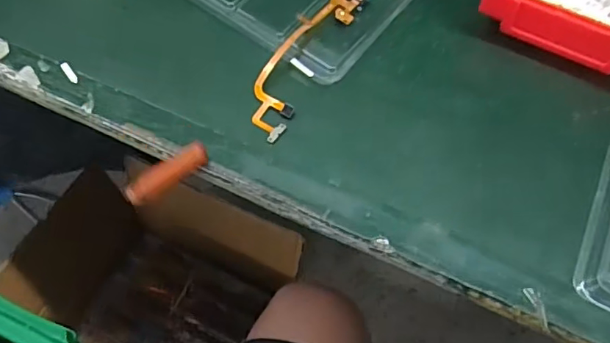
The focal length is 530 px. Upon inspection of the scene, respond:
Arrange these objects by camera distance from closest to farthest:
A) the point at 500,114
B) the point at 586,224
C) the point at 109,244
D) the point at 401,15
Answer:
1. the point at 586,224
2. the point at 500,114
3. the point at 401,15
4. the point at 109,244

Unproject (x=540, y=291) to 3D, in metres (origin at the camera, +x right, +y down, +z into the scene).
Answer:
(0.115, 0.059, 0.262)

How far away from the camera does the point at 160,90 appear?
12.47 inches

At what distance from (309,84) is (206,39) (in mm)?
76

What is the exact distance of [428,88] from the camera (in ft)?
1.041

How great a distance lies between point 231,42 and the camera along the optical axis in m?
0.337

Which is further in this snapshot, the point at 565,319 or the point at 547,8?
the point at 547,8

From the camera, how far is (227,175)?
0.948ft

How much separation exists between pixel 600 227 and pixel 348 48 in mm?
175

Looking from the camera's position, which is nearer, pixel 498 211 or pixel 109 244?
pixel 498 211

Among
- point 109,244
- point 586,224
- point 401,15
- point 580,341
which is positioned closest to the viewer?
point 580,341

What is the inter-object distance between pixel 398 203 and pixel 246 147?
0.090m

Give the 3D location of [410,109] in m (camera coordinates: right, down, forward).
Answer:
(0.062, -0.036, 0.310)

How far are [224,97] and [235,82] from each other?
0.013 m

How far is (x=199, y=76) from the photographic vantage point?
32.5cm

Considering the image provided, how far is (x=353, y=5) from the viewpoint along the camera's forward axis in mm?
344

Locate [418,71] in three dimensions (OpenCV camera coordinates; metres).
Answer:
(0.070, -0.062, 0.325)

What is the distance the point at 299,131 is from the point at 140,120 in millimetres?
94

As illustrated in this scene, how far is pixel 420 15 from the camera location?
0.346 meters

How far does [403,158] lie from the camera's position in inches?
11.59

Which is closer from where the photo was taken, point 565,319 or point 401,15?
point 565,319

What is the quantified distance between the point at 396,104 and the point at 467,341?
2.521ft

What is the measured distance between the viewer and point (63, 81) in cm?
31.8
